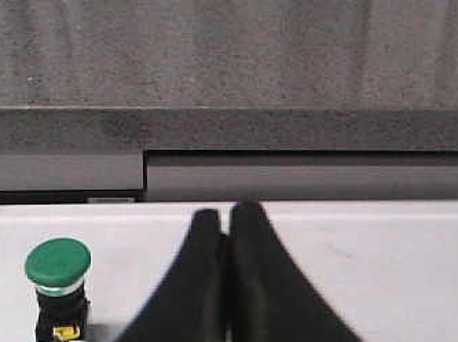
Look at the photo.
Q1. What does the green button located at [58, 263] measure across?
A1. approx. 3.7 centimeters

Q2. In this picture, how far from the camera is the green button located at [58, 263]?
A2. approx. 40.1 centimeters

